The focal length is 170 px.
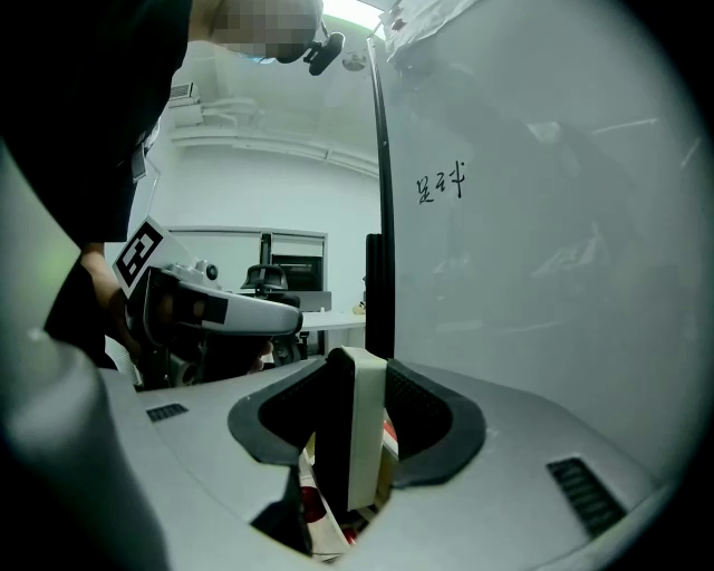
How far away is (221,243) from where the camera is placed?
1731 mm

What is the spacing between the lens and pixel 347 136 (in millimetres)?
2154

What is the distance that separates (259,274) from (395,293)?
3.859 ft

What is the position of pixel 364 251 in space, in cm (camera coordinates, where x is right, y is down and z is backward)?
(9.7, -46.8, -242.7)

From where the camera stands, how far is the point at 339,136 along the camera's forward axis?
2.13 metres

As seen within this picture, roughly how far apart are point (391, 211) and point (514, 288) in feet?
0.45

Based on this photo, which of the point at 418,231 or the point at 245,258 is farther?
the point at 245,258

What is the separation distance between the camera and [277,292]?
1125 mm

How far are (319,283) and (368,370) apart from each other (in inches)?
90.76

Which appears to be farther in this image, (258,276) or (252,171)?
(252,171)

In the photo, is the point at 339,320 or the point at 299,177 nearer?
the point at 339,320

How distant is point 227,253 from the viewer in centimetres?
177.4

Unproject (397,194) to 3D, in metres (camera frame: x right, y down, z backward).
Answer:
(0.042, -0.092, -0.161)

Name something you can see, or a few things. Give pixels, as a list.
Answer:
- white-backed black-felt eraser (367, 436)

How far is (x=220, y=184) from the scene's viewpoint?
161.4cm

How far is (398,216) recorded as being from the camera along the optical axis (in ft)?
0.53

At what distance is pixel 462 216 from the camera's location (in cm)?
10.2

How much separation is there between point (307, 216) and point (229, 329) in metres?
2.31
